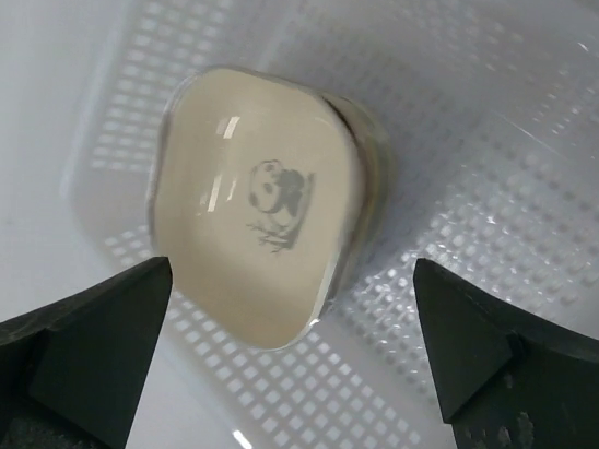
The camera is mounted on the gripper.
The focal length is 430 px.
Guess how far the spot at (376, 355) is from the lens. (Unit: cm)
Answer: 31.2 centimetres
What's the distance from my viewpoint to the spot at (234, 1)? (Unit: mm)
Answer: 278 millimetres
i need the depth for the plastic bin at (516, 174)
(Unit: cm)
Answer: 24.5 centimetres
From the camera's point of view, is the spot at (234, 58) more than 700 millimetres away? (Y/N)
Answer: N
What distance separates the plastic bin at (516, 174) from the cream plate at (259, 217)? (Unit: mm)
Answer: 156 millimetres
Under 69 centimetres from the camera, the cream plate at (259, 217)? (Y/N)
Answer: Y
